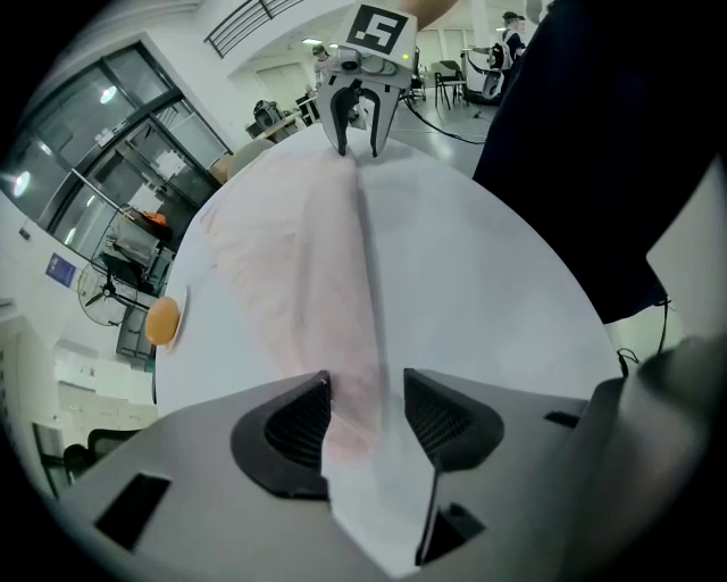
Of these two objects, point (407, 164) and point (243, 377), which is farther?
point (407, 164)

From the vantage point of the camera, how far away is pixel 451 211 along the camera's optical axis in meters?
0.152

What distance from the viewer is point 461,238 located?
13.8cm

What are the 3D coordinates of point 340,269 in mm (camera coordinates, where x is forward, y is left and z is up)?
(153, 22, 18)

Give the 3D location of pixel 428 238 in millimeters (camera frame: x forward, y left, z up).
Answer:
(148, -59, 47)

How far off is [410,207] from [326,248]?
98 mm

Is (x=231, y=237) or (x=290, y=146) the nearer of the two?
(x=231, y=237)

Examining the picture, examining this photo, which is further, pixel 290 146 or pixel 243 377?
pixel 290 146

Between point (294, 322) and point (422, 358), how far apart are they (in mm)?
113

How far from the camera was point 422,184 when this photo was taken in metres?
0.178

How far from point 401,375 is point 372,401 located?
28mm

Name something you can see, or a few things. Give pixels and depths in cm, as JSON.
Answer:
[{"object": "ridge", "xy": [340, 340], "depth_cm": 13.1}]

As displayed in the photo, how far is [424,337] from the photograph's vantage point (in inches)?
4.61

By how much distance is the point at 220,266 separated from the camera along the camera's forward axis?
24.1 cm

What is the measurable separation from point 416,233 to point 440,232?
2.2 cm

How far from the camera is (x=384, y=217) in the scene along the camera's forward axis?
17.2 cm

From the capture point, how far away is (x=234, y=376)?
150 mm

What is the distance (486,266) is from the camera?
122 millimetres
